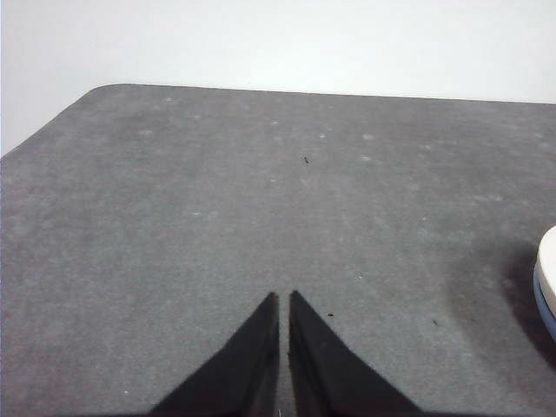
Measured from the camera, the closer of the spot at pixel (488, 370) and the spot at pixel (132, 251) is the spot at pixel (488, 370).
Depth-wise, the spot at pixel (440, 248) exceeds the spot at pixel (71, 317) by 8.4 cm.
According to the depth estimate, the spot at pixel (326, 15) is 65.0 cm from the camera.
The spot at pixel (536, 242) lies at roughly 36.3 cm from the camera.
